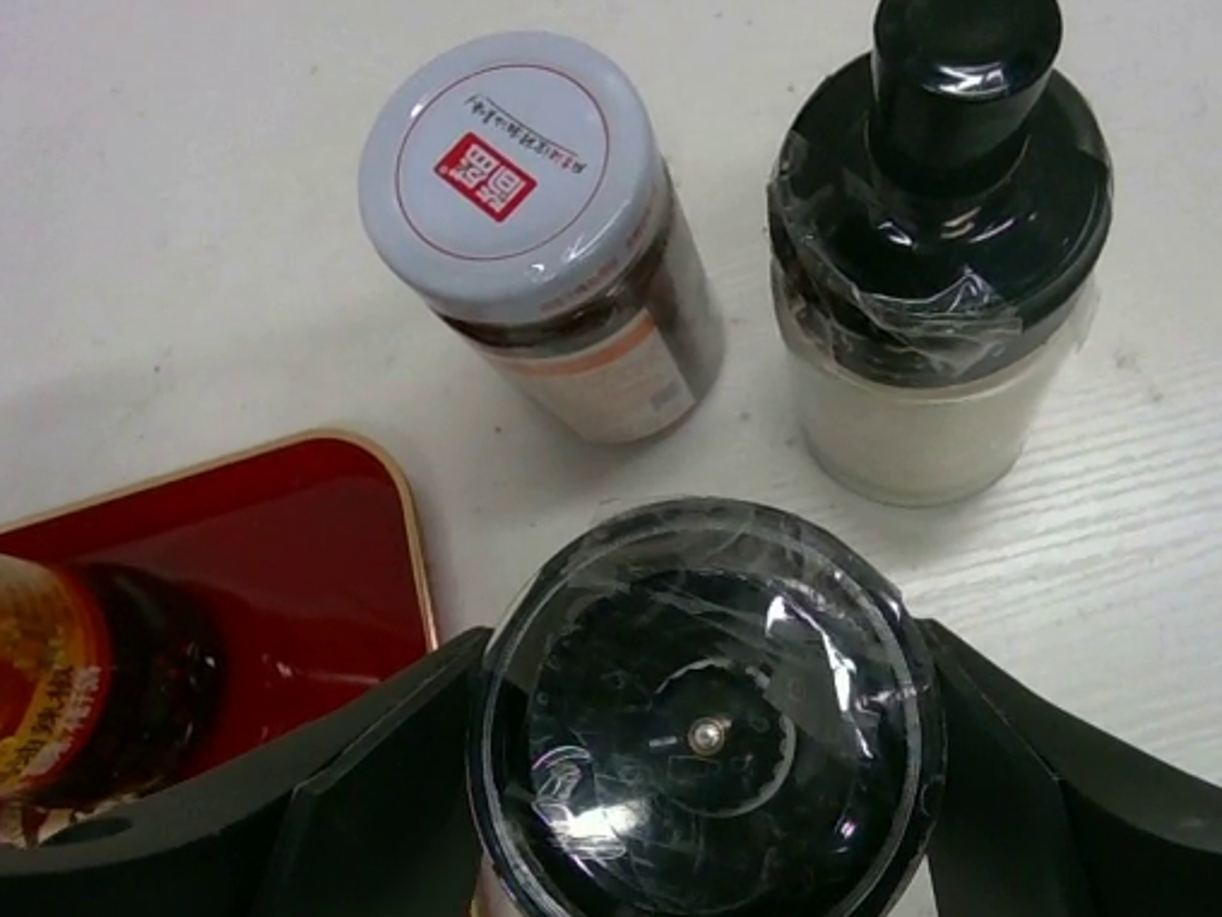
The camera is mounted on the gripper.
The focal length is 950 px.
Given the pinkish-white lid located at [508, 179] and the red tray located at [289, 537], the farther one from the lens is the red tray.
For the pinkish-white lid located at [508, 179], the width is 0.060 m.
